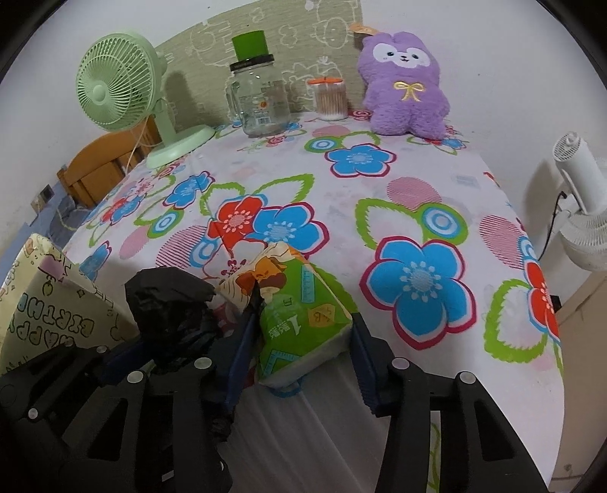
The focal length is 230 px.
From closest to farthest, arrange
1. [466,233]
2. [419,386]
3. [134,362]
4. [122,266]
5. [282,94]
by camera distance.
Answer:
[419,386] → [134,362] → [466,233] → [122,266] → [282,94]

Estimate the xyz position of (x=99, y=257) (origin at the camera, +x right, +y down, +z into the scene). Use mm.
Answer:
(-271, -4, 228)

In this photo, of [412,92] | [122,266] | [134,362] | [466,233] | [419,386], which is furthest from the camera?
[412,92]

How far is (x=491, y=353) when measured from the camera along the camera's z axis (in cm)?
9.6

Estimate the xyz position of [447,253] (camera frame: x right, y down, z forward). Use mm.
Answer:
(108, -4, 148)

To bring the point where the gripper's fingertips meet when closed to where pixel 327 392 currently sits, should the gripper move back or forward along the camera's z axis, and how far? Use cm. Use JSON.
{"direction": "back", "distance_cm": 2.2}

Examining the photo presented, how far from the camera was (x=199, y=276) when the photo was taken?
17.3 centimetres

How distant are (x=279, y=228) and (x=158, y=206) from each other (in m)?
0.196

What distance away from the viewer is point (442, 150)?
0.819ft

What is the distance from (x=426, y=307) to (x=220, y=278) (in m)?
0.144

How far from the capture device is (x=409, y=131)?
0.284 m

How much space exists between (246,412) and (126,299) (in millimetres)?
91

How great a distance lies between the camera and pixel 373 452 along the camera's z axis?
8.1cm

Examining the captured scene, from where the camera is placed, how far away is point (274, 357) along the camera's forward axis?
0.102 metres

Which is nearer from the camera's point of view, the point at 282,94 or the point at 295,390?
the point at 295,390

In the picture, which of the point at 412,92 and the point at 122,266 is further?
the point at 412,92

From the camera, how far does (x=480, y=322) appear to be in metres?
0.110

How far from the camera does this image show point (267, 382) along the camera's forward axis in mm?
102

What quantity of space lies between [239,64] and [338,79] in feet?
0.524

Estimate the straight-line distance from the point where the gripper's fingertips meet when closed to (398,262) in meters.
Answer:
0.077

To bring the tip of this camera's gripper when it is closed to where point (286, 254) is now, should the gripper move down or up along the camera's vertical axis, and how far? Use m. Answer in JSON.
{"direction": "up", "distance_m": 0.040}

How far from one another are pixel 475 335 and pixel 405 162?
203 millimetres

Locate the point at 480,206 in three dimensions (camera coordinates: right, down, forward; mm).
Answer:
(173, -51, 173)

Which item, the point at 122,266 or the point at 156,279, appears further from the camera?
the point at 122,266

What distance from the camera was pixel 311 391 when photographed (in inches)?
4.27

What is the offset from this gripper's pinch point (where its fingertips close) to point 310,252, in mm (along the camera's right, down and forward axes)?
(5, -42, 40)

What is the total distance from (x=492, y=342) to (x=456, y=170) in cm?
20.2
